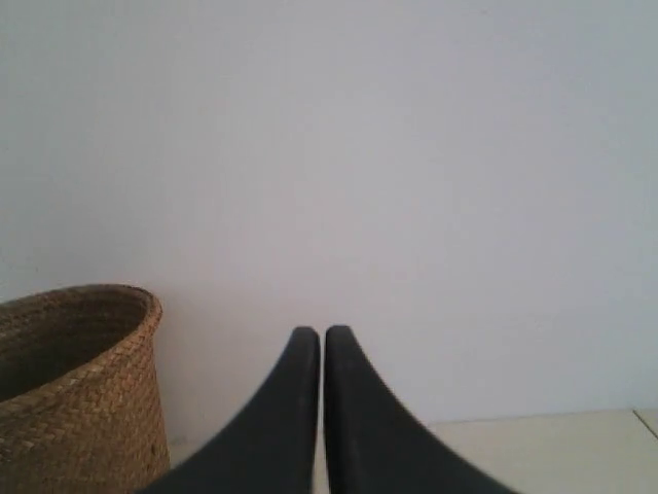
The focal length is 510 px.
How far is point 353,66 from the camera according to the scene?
0.53 metres

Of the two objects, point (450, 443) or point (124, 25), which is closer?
point (124, 25)

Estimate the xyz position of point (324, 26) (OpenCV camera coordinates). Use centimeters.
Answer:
(-0.3, -19.9, 51.4)

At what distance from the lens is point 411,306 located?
23.88 inches

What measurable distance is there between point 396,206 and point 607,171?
0.755 ft

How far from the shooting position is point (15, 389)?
575 mm

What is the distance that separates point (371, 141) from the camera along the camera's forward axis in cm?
54.9

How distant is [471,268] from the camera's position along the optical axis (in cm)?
59.1

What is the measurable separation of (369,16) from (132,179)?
307mm

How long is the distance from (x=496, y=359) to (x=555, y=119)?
293mm

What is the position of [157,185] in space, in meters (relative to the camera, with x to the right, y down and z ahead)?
(-0.188, -0.042, 0.564)

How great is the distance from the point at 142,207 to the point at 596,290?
1.748 feet

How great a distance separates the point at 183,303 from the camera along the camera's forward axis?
606 millimetres

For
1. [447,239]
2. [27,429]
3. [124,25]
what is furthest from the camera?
[447,239]

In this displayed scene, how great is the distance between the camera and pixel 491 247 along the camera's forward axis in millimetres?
584

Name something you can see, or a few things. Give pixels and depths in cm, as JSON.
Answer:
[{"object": "wicker basket", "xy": [77, 386], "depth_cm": 41.6}]

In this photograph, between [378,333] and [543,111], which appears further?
[378,333]

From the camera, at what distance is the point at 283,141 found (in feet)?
1.80
